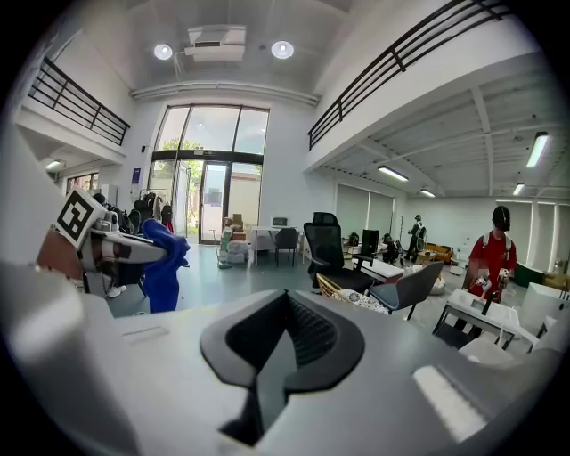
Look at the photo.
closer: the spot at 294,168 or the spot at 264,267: The spot at 264,267.
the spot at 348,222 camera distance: 4.40 m.
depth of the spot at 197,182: 3.42 m.
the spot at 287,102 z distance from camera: 3.38 m.
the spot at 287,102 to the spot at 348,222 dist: 4.43 m.
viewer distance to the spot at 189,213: 3.52 m.
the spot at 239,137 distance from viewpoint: 3.43 m.
